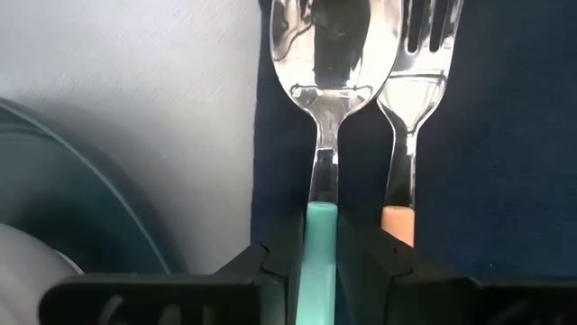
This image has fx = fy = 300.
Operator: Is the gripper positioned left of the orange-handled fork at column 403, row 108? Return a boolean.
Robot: true
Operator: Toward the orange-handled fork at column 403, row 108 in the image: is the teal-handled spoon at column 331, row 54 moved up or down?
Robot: down
